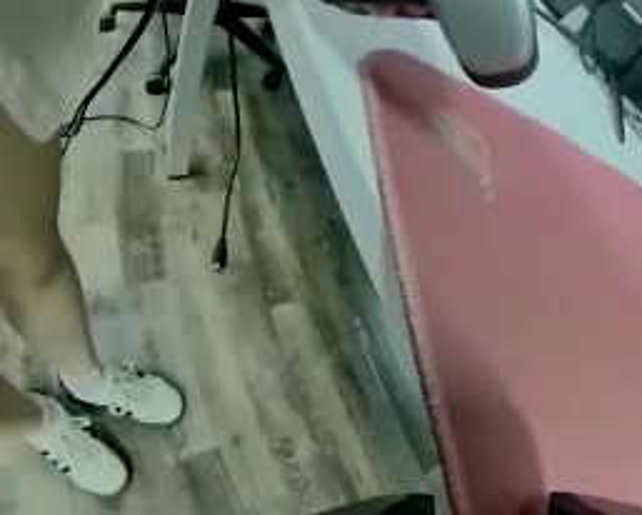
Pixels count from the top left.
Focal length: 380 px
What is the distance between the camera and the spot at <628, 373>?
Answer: ~127 millimeters
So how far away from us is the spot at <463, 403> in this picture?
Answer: ~98 millimeters
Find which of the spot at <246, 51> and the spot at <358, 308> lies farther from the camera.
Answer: The spot at <246, 51>
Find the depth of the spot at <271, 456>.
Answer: ~766 millimeters
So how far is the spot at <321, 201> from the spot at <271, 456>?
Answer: ~699 millimeters
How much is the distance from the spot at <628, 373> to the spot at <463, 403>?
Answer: ~102 millimeters
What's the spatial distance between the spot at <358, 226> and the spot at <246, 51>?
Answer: ~1509 millimeters
